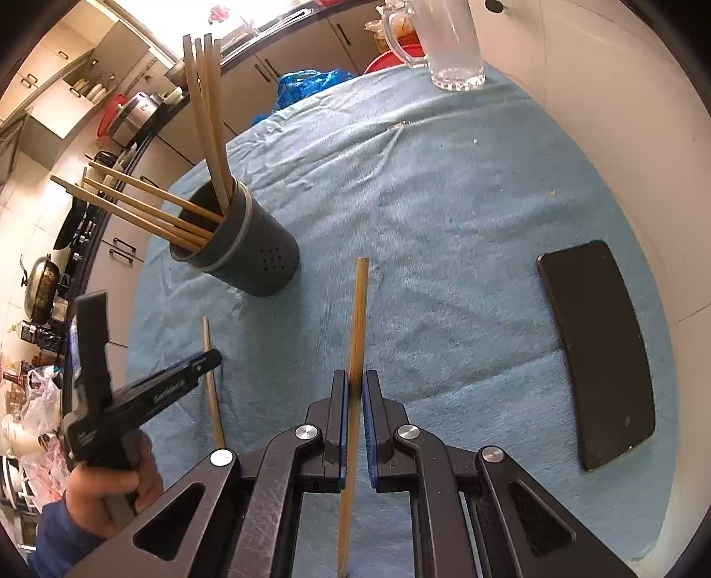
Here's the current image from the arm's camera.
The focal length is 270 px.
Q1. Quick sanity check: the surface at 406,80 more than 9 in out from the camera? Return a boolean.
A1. true

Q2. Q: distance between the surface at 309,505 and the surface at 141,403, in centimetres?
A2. It's about 15.3 cm.

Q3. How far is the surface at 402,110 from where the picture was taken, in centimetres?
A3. That's 27.6 cm.

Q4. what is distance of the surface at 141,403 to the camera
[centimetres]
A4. 13.5 cm from the camera.

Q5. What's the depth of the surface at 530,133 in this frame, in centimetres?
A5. I'd estimate 20.2 cm.

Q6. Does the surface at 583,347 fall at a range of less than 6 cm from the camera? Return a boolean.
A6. false

